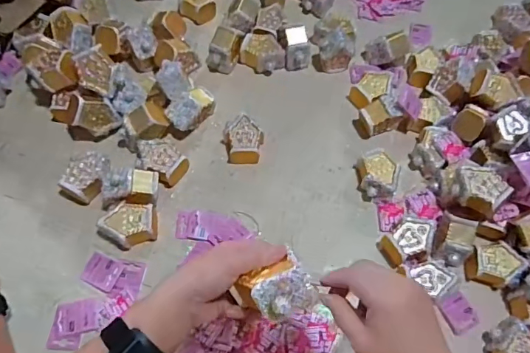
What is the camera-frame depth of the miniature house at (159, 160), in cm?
71.7
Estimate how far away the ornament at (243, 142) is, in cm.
74.7
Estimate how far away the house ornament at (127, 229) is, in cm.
66.9
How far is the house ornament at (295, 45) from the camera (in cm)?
83.7
